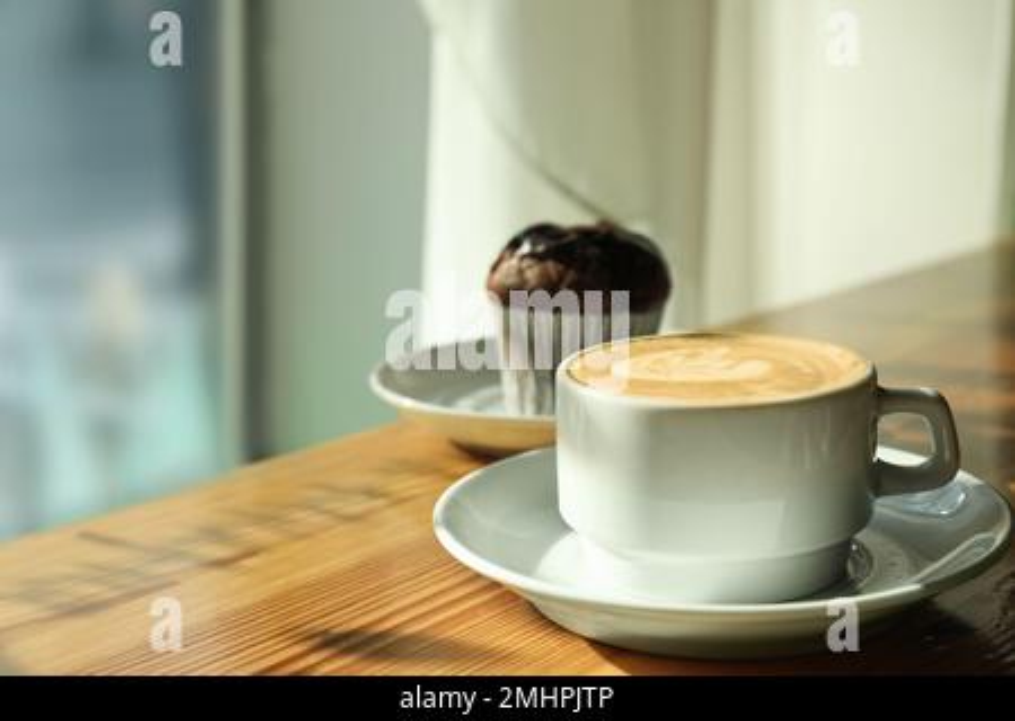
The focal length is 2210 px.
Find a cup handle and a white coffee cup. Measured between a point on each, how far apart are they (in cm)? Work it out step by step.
Cup handle: at (939, 438), depth ≈ 64.4 cm
White coffee cup: at (734, 485), depth ≈ 60.0 cm
Offset across the image ≈ 6.5 cm
Depth offset = 64.4 − 60.0 = 4.4 cm
Straight-line distance = √(offset across the image² + depth offset²) = √(6.5² + 4.4²) = 7.8 cm
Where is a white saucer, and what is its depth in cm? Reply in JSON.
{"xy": [461, 406], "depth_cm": 85.1}
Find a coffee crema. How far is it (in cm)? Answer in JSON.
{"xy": [718, 368], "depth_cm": 63.7}
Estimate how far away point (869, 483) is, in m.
0.628
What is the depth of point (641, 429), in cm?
60.3
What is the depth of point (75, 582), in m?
0.674
